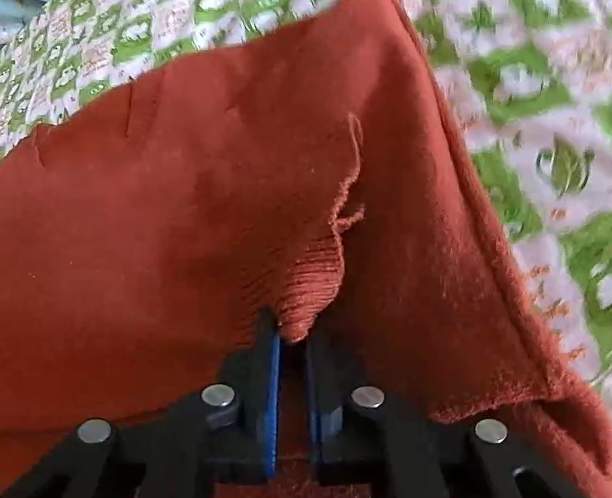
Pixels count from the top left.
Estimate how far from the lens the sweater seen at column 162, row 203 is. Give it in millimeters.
approximately 187 mm

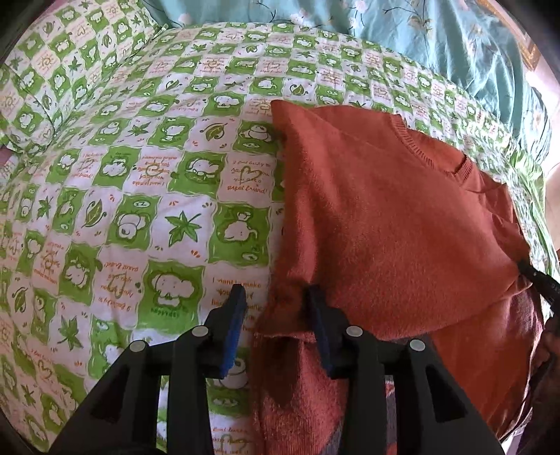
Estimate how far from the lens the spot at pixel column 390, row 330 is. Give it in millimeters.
approximately 102 mm

